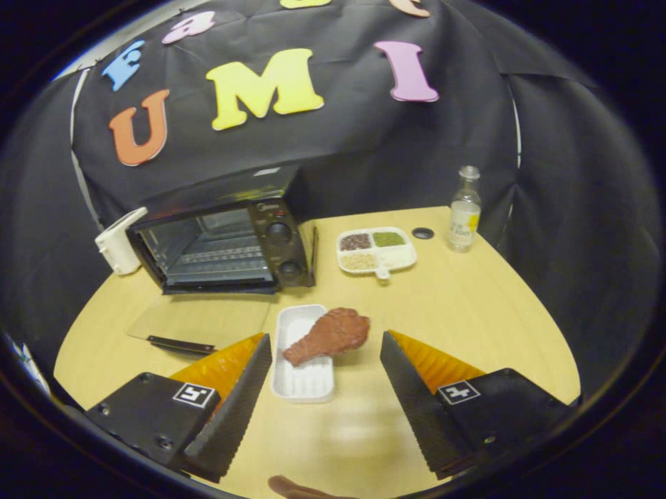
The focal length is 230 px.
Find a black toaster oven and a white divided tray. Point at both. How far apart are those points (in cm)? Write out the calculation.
Black toaster oven: at (223, 240), depth ≈ 52.1 cm
White divided tray: at (394, 256), depth ≈ 43.6 cm
Offset across the image ≈ 38.7 cm
Depth offset = 52.1 - 43.6 = 8.5 cm
Total distance = √(offset across the image² + depth offset²) = √(38.7² + 8.5²) = 39.6 cm
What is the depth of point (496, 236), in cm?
78.2
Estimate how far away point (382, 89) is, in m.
0.511
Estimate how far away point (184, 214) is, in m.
0.306
